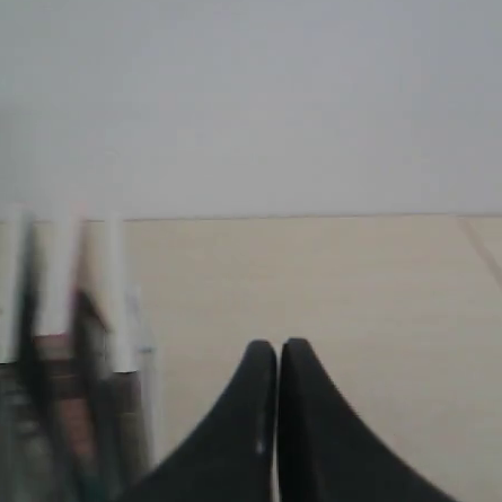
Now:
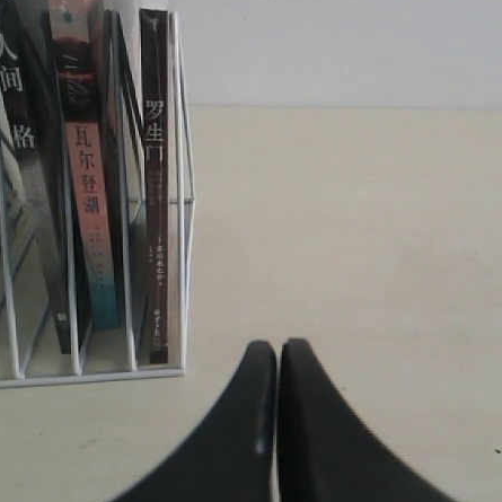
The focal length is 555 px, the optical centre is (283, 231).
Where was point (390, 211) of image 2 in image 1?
[319, 343]
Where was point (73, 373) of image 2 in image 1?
out of view
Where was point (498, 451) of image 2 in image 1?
out of view
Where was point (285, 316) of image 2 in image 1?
hidden
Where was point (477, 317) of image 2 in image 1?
hidden
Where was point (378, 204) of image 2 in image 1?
[309, 336]
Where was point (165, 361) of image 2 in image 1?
out of view
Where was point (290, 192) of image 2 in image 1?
[234, 327]
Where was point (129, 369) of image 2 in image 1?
out of view
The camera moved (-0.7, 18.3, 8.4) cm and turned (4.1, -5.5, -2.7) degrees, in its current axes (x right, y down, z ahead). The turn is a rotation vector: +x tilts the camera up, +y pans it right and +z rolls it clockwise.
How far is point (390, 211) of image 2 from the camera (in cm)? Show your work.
In image 1: (319, 343)
Lens distortion: small
Without the rotation = (319, 343) rotated by (-4.1, 5.5, 2.7) degrees = (368, 389)
Disparity in y = 389 − 211 = 178 px
Pixels from centre = 389 − 231 = 158 px
Depth = (focal length × move down − pixels from centre × move ahead) / disparity = (555 × 18.3 − 158 × 8.4) / 178 = (10156.5 − 1327.2) / 178 = 8829.3 / 178 = 49.6 cm
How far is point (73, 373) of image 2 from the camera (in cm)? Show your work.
In image 1: out of view, so can't triangulate
Estimated depth ≈ 33.8 cm
